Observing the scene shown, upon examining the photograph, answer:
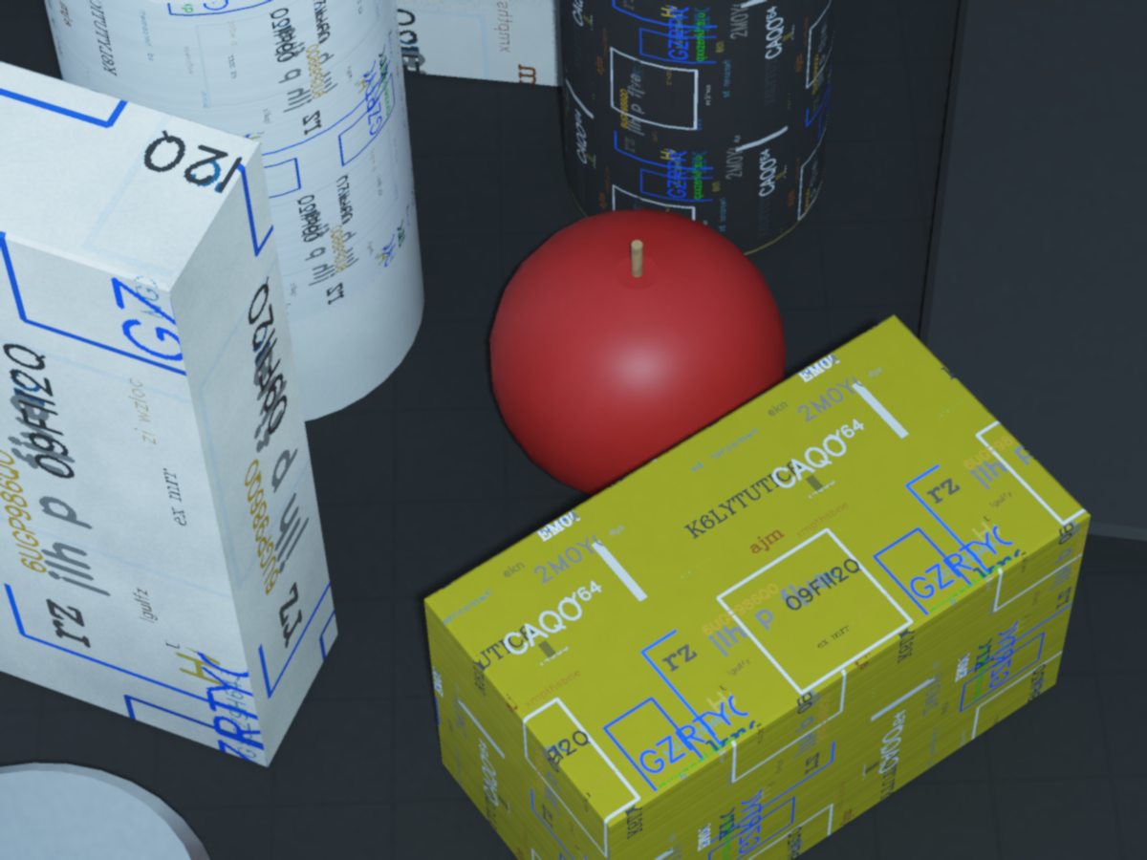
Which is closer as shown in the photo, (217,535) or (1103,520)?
(217,535)

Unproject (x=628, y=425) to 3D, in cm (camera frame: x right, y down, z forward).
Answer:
(1.2, -0.1, 69.9)

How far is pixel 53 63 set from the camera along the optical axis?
0.828 meters

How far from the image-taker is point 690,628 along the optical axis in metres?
0.640

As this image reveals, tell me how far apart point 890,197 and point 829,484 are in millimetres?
156

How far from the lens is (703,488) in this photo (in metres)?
0.660

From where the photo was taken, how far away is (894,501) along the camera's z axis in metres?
0.657

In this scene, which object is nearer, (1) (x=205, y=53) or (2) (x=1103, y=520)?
(1) (x=205, y=53)

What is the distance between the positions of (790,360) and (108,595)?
0.622 ft

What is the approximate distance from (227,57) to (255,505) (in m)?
0.094

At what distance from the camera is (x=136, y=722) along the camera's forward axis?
0.712m

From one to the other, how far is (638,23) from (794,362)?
0.333 feet

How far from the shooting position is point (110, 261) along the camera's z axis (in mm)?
563

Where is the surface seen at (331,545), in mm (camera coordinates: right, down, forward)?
(-57, 27, 739)

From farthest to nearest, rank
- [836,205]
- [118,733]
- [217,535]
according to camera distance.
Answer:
1. [836,205]
2. [118,733]
3. [217,535]

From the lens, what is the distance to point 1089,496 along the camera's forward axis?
2.389 ft

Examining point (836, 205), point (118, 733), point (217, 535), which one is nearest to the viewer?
point (217, 535)

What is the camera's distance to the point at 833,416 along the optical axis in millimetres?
670

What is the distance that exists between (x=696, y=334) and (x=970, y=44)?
155mm

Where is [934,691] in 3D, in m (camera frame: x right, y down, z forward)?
(0.077, 0.056, 0.670)

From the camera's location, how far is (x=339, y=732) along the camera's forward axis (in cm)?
71.0

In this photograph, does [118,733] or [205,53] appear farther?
[118,733]

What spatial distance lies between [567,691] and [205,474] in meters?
0.086
